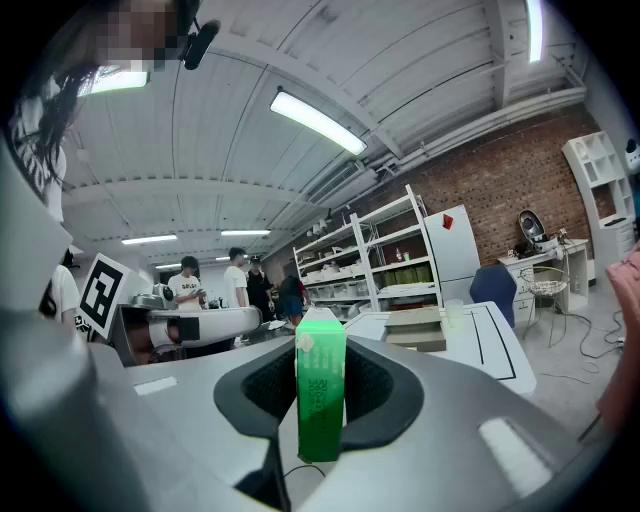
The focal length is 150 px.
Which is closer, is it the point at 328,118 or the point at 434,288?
the point at 328,118

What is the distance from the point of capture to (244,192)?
2.251 m

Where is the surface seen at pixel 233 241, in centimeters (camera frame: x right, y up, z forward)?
(-284.7, 58.6, 453.0)

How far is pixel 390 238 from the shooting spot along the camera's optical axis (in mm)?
2041

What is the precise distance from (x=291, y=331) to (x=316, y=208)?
10.582 ft

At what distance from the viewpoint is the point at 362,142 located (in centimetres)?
149.2

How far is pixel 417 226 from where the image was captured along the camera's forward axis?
171.3 centimetres

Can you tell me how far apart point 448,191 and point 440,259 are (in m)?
1.169

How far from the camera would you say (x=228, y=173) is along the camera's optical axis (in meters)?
1.877

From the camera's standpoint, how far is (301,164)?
2.160m

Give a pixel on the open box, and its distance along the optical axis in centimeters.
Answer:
(417, 329), 53.2 centimeters

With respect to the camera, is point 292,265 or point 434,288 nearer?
point 434,288

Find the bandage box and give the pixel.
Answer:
[320,395]

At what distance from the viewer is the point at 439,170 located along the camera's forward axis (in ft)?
5.963

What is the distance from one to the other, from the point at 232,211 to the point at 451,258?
3.893 metres

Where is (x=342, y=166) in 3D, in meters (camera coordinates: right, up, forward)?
(0.378, 1.596, 2.338)

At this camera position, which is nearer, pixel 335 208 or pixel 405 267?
pixel 405 267

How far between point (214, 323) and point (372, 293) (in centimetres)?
238.9

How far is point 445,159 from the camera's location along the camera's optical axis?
1704mm
